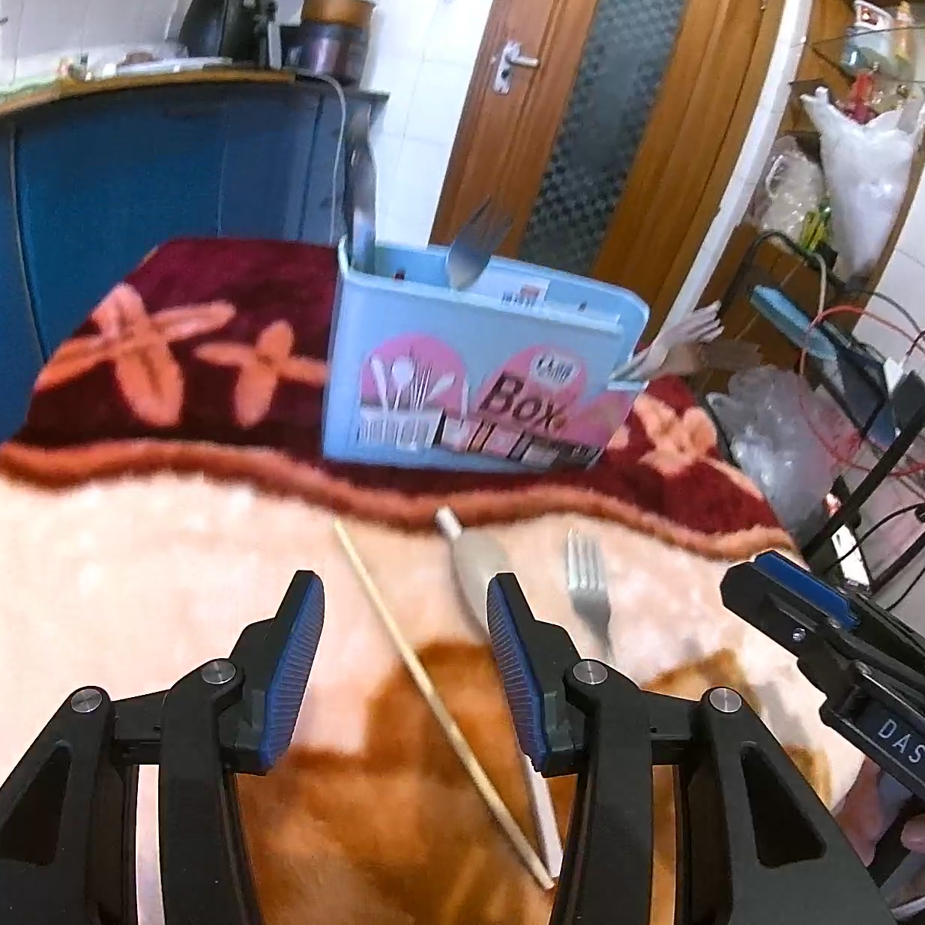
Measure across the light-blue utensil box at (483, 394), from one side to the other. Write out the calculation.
Real span ≈ 12.4 cm
Edges: (477, 470), (495, 259)
Apparent span = √((495 − 477)² + (470 − 259)²) = 212 px
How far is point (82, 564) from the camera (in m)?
0.171
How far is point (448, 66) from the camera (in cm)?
104.9
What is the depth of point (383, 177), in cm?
136.6
